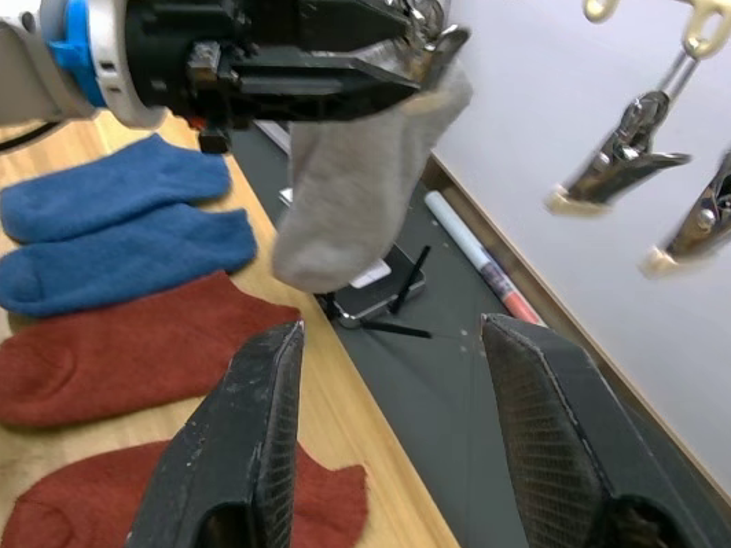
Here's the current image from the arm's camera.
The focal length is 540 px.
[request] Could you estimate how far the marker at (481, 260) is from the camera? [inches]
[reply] 49.5in
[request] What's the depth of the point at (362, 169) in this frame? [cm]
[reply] 30.1cm
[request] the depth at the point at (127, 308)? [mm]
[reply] 360mm
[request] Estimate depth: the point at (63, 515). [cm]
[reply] 26.8cm
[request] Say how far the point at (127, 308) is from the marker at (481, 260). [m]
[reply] 0.997m
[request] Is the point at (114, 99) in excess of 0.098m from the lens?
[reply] yes
